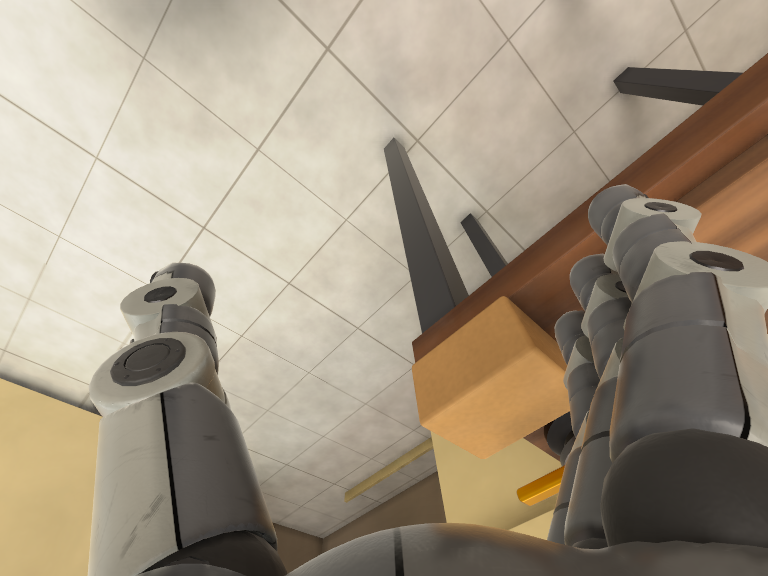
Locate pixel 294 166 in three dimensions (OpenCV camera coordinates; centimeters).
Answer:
(-26.1, -35.4, 102.8)

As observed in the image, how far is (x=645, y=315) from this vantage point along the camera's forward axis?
0.072 metres

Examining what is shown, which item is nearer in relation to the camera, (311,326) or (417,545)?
(417,545)

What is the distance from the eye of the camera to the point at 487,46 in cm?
88.9

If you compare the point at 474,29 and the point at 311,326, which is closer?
the point at 474,29

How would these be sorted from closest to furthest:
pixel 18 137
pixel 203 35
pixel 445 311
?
pixel 445 311
pixel 203 35
pixel 18 137

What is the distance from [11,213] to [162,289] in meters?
1.418

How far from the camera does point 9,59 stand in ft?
2.814

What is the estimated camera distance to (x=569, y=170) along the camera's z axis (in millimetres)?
1073

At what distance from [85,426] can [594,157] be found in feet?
6.988

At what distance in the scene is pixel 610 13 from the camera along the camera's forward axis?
0.864 meters

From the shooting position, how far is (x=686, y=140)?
0.738ft

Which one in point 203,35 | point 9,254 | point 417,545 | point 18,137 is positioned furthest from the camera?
point 9,254

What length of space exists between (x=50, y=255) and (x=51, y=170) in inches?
11.95

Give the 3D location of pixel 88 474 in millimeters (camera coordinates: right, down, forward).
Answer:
(-1140, 720, 1360)

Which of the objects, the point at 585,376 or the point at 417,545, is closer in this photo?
the point at 417,545

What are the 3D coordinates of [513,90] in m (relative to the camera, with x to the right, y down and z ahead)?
(0.348, -0.530, 0.947)

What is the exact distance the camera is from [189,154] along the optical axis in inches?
39.24

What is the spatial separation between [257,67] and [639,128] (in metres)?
1.068

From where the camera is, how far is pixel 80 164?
0.998 m

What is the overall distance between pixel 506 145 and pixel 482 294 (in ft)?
2.907

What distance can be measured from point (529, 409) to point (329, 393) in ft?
4.683

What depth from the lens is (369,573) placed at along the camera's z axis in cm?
3.0
